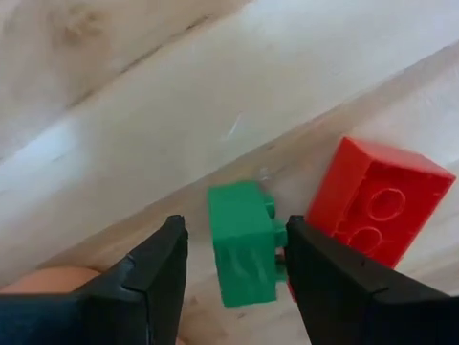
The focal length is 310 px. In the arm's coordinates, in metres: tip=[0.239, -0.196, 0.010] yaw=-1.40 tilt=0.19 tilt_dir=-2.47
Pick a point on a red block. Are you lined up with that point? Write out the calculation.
Red block: at (384, 186)
Where the gripper would land: (236, 229)
Offset right in the image ≈ 0.047 m
Offset up in the image ≈ 0.018 m
Image right, in the arm's axes = (cos(yaw), sin(yaw)) = (cos(-1.40), sin(-1.40)) = (0.170, -0.985)
Image up, in the arm's axes = (-sin(yaw), cos(yaw)) = (0.985, 0.170)
Move = offset right × image right + offset up × image up = 0.047 × (0.170, -0.985) + 0.018 × (0.985, 0.170) = (0.026, -0.043) m
Goal = tip + move = (0.239, -0.196) + (0.026, -0.043) = (0.265, -0.239) m
Distance to move = √(0.026² + (-0.043)²) = 0.050 m
Lined up (within 0.02 m)? 0.050 ≥ 0.02, so no
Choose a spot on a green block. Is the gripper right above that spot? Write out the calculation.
Green block: at (249, 234)
Where the gripper would land: (236, 229)
Offset right in the image ≈ 0.001 m
Offset up in the image ≈ 0.010 m
Image right, in the arm's axes = (cos(yaw), sin(yaw)) = (cos(-1.40), sin(-1.40)) = (0.170, -0.985)
Image up, in the arm's axes = (-sin(yaw), cos(yaw)) = (0.985, 0.170)
Move = offset right × image right + offset up × image up = 0.001 × (0.170, -0.985) + 0.010 × (0.985, 0.170) = (0.010, 0.001) m
Goal = tip + move = (0.239, -0.196) + (0.010, 0.001) = (0.249, -0.195) m
Distance to move = √(0.010² + 0.001²) = 0.010 m
Lined up (within 0.02 m)? 0.010 < 0.02, so yes
